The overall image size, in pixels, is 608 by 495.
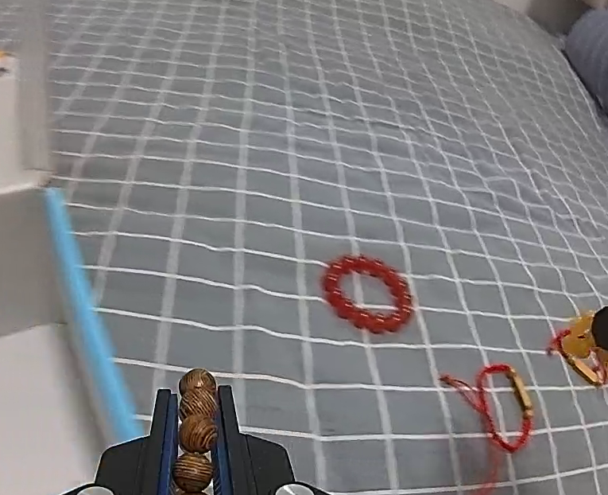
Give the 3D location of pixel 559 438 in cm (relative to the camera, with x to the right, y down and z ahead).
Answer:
(21.5, 14.2, 33.5)

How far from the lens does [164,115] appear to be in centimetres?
49.6

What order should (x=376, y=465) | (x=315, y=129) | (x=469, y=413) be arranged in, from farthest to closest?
1. (x=315, y=129)
2. (x=469, y=413)
3. (x=376, y=465)

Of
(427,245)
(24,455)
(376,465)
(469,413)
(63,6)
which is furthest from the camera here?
(63,6)

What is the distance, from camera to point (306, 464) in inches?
10.78

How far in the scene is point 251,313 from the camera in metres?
0.34

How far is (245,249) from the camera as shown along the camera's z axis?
0.38 m

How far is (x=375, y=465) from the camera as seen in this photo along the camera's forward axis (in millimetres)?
285

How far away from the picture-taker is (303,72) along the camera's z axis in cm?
64.3

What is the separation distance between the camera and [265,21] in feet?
2.43

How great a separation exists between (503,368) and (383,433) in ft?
0.41

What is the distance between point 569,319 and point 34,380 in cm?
46.8

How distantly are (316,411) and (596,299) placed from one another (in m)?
0.37

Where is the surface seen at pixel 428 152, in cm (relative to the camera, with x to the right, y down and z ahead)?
(15.6, -11.6, 58.2)

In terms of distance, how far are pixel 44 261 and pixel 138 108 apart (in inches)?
11.88

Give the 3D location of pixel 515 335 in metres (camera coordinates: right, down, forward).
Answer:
(0.189, 0.071, 0.397)

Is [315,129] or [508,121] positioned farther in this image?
[508,121]

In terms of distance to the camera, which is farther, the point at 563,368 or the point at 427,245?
the point at 427,245

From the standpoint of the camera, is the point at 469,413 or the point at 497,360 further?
the point at 497,360

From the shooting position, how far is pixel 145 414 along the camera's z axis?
264mm

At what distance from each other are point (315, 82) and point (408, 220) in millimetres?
264

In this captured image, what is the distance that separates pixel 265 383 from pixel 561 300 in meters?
0.33

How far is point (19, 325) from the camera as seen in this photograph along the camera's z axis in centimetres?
26.7
